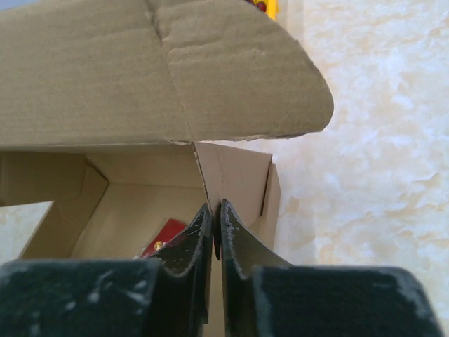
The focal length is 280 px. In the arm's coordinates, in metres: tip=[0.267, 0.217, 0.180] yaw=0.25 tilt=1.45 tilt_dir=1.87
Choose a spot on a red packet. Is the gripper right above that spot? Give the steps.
Red packet: pixel (173, 227)
Spot straight below the gripper: (217, 208)
Offset right in the picture ≈ -0.112 m
Offset up in the picture ≈ 0.058 m (measured in the arm's xy plane; from this camera angle, the point appears below the landing spot)
Picture right, in the arm's axes = (cos(yaw), sin(yaw)) = (cos(0.25), sin(0.25)) = (0.969, 0.247)
Picture up, in the arm's axes = (-sin(yaw), cos(yaw)) = (-0.247, 0.969)
Move = offset right · picture right + offset up · picture up = -0.112 · (0.969, 0.247) + 0.058 · (-0.247, 0.969) = (-0.123, 0.029) m
Target = tip + move = (0.267, 0.217) + (-0.123, 0.029) = (0.144, 0.246) m
Length of the move = √((-0.123)² + 0.029²) = 0.126 m
Lined up (within 0.02 m)? 0.126 ≥ 0.02, so no
